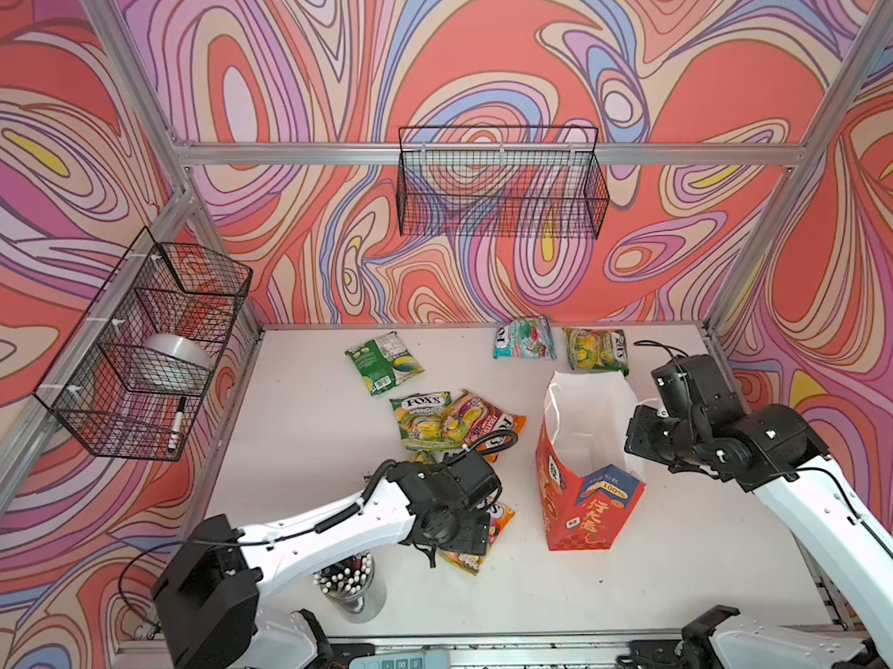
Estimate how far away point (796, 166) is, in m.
0.93
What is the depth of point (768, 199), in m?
1.02
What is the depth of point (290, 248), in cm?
110.2
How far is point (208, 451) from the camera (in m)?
1.05
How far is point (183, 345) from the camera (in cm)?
75.1
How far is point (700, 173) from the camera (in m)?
0.98
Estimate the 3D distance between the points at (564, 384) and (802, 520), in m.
0.40
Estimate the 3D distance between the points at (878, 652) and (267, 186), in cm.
113.8
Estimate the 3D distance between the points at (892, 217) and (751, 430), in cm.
56.7
